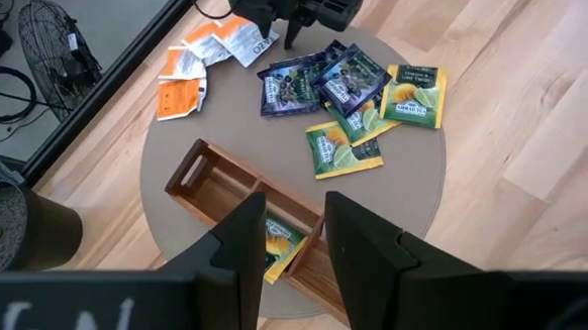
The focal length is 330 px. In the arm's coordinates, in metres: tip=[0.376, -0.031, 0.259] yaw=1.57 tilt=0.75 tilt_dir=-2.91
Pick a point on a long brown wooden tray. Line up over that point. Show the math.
Long brown wooden tray: pixel (206, 180)
Going straight down, the gripper lands at: (330, 258)
Offset right in the image ≈ -0.144 m
Offset up in the image ≈ 0.093 m
Image right, in the arm's axes = (cos(yaw), sin(yaw)) = (cos(1.57), sin(1.57)) = (0.001, 1.000)
Image up, in the arm's axes = (-sin(yaw), cos(yaw)) = (-1.000, 0.001)
Move = offset right × image right + offset up × image up = -0.144 × (0.001, 1.000) + 0.093 × (-1.000, 0.001) = (-0.093, -0.144) m
Goal = tip + move = (0.376, -0.031) + (-0.093, -0.144) = (0.283, -0.175) m
Length of the move = √((-0.093)² + (-0.144)²) = 0.171 m
Lined up before the move (within 0.02 m)? 0.171 ≥ 0.02, so no
